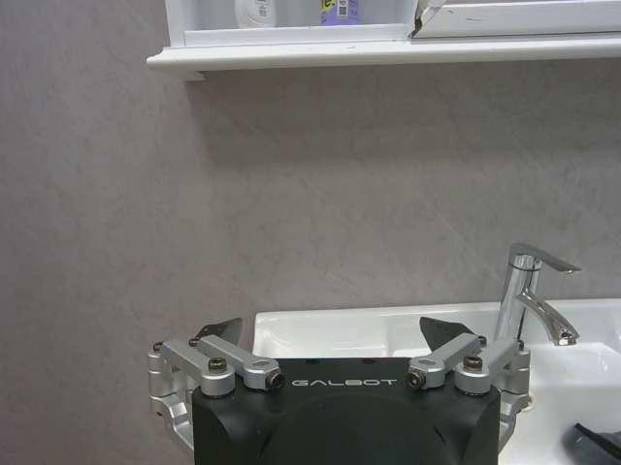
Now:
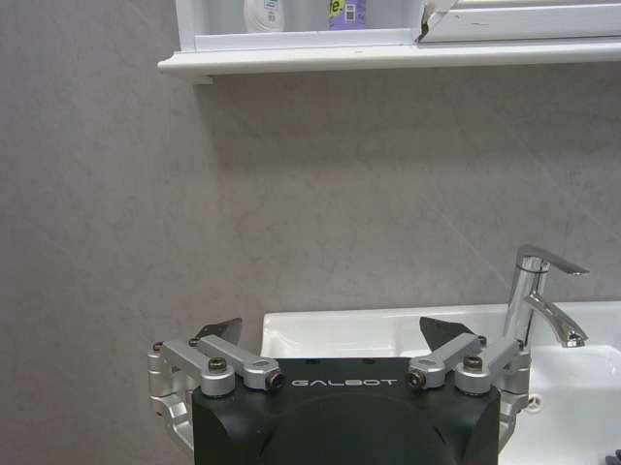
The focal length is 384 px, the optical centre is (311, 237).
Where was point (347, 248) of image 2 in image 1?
[341, 246]
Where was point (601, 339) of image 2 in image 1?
[593, 337]
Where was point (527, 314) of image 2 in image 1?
[519, 312]
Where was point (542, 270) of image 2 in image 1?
[535, 268]
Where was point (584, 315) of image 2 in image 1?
[577, 313]
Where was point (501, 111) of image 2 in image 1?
[495, 108]
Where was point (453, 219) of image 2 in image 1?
[448, 217]
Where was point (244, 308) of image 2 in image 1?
[237, 308]
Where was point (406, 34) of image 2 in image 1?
[398, 30]
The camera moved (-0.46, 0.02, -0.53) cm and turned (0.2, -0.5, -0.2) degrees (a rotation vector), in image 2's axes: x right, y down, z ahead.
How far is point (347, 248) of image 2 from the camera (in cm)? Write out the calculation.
In image 1: (341, 246)
Lens distortion: small
Corrected for the turn = (341, 246) rotated by (-0.2, 0.5, 0.2) degrees = (344, 247)
Parallax in x = 344 - 347 = -3 px, too small to triangulate
Depth ≈ 61.5 cm
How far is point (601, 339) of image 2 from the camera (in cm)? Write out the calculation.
In image 1: (593, 337)
Lens distortion: small
Corrected for the turn = (593, 337) rotated by (-0.2, 0.5, 0.2) degrees = (598, 340)
Parallax in x = 598 - 601 = -3 px, too small to triangulate
Depth ≈ 62.8 cm
